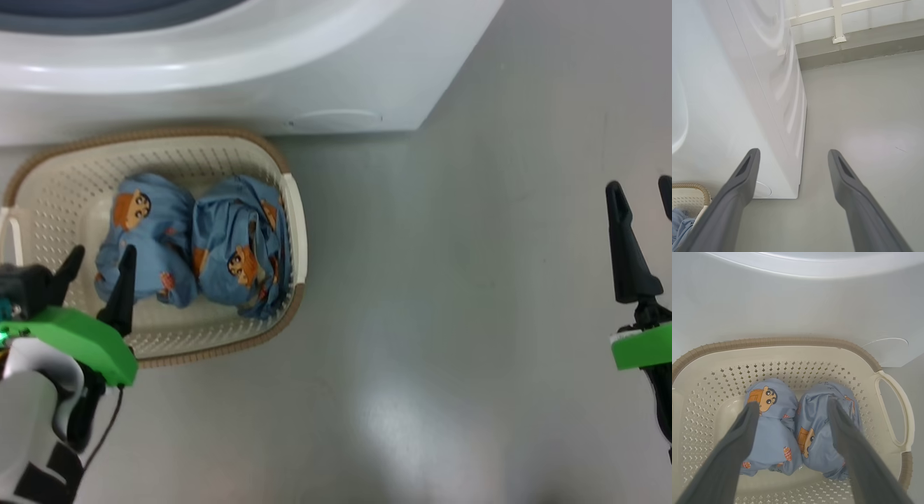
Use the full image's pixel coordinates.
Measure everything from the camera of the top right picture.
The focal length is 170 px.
Q1. I need to know: is point x=794, y=242 nearer the camera than point x=742, y=133 is?
A1. nope

Q2. What distance separates point x=835, y=232 from the camera (millimetres)? A rough figure will do. Answer in a sentence.
A2. I'd estimate 374 mm.

Q3. What margin of depth does point x=905, y=55 have over point x=900, y=180 (millimetres)? A rough figure will do. Tell me briefly.
A3. Looks like 417 mm.

Q4. What's the length of the vector from point x=900, y=180 to point x=905, y=55 (millimetres)? A rough figure will do. Tell me briefly.
A4. 676 mm

Q5. Checking: how far is point x=787, y=142 from my camera right now (millimetres)? A rough figure will do. Tell me briefly.
A5. Roughly 373 mm.

